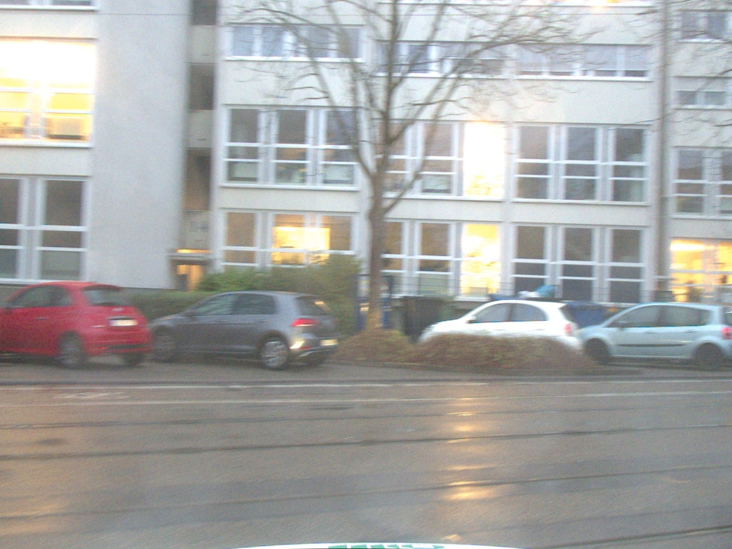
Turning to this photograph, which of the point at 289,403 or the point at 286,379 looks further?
the point at 286,379

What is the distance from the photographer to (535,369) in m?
14.8

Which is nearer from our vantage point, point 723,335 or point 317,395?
point 317,395

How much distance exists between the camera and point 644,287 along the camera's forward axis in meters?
28.3

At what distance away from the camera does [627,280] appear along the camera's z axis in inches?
1120

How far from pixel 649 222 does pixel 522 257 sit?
6.13m

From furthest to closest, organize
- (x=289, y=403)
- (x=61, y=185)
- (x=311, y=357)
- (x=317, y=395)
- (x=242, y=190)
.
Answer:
(x=242, y=190) > (x=61, y=185) > (x=311, y=357) > (x=317, y=395) > (x=289, y=403)

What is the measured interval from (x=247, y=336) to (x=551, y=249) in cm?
1732

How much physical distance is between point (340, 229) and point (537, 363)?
60.0 feet

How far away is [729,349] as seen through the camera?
692 inches

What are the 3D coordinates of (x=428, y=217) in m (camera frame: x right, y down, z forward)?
(2.42, -2.12, 28.73)

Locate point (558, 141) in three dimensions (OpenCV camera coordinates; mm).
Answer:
(8369, -5539, 32370)

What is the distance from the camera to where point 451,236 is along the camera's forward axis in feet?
93.9

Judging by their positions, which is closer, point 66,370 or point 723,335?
point 66,370

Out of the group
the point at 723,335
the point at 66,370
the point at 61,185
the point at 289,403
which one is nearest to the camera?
the point at 289,403

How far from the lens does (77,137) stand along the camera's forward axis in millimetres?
20613

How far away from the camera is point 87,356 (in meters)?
12.8

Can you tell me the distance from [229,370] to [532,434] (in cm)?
678

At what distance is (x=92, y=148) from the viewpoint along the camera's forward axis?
20.5 metres

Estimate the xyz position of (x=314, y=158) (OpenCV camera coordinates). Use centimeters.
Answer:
(-193, -410, 2736)

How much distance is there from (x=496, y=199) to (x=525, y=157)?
540 centimetres

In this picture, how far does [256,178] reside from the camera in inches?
1085

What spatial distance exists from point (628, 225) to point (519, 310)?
13.1m
